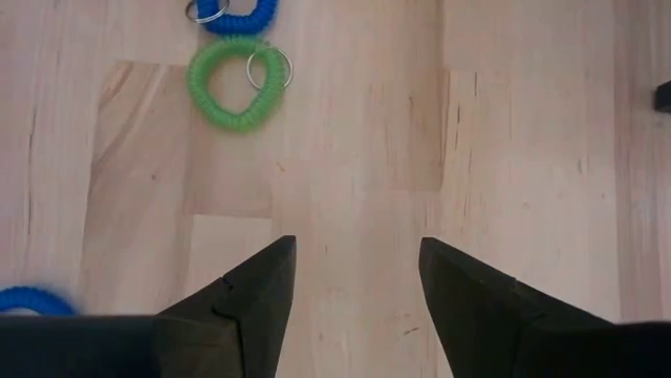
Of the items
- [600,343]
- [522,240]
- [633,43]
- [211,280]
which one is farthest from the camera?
[633,43]

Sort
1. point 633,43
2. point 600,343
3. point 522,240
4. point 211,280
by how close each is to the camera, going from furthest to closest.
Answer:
point 633,43 → point 522,240 → point 211,280 → point 600,343

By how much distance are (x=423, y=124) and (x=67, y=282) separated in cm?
20.0

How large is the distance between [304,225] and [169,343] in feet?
0.466

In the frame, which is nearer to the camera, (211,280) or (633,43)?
(211,280)

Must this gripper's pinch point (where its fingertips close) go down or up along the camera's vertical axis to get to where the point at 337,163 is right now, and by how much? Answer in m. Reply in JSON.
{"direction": "up", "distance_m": 0.033}

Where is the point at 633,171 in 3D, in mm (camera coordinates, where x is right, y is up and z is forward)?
(183, 11, 205)

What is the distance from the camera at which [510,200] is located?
194 mm

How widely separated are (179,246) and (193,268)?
1.3cm

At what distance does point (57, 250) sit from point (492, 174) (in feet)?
0.758

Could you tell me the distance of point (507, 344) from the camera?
63mm

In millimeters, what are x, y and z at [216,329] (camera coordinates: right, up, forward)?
(-18, -21, 52)

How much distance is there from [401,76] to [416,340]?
0.145 m

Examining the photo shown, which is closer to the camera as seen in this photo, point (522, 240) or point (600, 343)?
point (600, 343)

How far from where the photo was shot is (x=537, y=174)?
0.197 meters

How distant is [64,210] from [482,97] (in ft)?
0.761

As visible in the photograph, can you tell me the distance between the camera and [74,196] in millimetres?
168

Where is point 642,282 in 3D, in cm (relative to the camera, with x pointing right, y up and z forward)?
(18.2, -5.4, 19.8)

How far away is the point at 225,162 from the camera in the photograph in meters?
0.178

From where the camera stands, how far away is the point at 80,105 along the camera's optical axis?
0.565ft

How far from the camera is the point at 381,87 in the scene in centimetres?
19.1

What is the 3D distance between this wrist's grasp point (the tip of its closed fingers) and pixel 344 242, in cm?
7.2

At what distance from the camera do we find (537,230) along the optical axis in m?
0.194

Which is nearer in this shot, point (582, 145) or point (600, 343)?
point (600, 343)

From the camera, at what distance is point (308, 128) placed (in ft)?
0.605

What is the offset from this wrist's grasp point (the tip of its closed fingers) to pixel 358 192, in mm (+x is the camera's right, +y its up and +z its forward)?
(3, 17, 75)

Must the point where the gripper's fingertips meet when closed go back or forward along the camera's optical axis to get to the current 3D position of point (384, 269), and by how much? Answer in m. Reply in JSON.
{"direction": "forward", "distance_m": 0.072}
